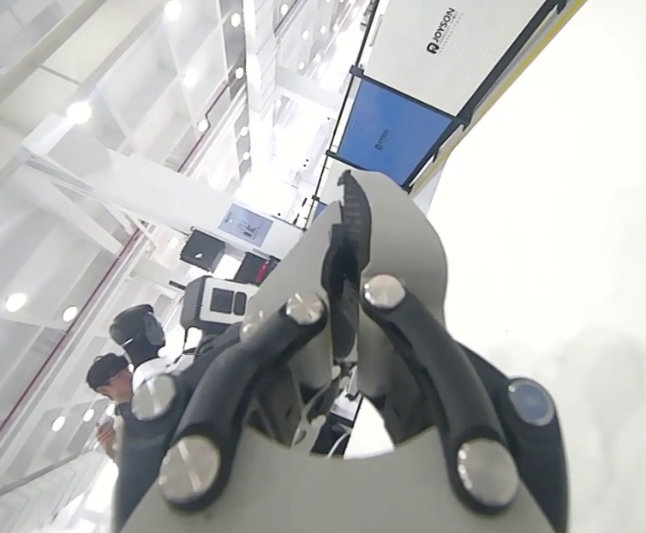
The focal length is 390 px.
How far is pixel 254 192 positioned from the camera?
235.21 inches

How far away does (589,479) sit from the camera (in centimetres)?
19.2

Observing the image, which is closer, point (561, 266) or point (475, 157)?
point (561, 266)

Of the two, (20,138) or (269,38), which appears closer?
(20,138)

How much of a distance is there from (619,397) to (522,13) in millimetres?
2319

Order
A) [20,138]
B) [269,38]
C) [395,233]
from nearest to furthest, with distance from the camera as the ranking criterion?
[395,233], [20,138], [269,38]

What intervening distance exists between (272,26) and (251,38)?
0.378 m

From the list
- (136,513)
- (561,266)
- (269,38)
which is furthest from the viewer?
(269,38)

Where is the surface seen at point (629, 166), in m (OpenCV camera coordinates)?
(0.202, -0.065, 0.222)

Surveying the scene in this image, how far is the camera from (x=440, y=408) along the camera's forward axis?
0.071m

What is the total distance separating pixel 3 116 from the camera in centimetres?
327.5

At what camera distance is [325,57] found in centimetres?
563.0

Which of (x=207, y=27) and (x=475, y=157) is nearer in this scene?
(x=475, y=157)

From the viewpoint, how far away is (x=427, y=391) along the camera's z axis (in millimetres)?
76

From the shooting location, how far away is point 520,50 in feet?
6.461

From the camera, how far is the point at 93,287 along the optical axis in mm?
5403

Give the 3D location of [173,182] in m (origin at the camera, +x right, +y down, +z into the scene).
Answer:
(-1.446, -0.863, 3.841)

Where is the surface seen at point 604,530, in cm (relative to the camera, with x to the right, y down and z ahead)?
(12.4, 11.3, 17.7)

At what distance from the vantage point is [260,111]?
5682 millimetres

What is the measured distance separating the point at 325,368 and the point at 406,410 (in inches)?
0.82

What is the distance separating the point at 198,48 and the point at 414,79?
348.7 centimetres

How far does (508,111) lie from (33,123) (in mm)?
3976

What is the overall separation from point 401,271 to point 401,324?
19 mm
